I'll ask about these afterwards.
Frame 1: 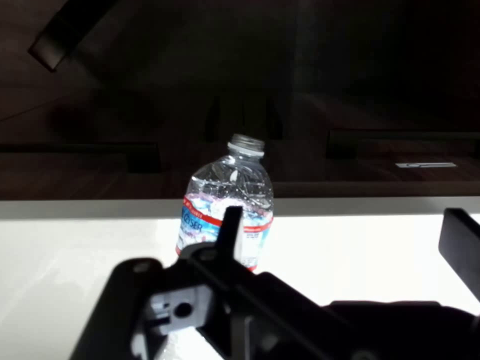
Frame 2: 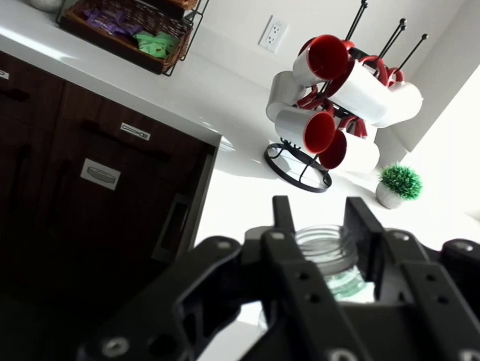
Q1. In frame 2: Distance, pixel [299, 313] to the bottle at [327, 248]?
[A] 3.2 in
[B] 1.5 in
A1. A

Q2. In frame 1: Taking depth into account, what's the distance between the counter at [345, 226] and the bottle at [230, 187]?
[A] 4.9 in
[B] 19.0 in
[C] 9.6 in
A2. A

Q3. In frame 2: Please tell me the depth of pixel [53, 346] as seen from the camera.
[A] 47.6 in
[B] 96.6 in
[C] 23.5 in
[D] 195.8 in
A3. A

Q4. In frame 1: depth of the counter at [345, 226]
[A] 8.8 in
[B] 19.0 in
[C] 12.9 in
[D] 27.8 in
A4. C

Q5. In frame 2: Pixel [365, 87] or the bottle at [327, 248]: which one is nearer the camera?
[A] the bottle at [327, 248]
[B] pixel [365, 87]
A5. A

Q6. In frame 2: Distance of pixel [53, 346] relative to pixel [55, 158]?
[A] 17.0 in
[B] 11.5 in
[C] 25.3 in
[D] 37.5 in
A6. C

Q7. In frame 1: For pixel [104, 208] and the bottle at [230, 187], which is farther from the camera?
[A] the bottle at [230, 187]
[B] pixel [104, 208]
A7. B

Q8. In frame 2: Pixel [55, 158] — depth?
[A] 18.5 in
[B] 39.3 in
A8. B

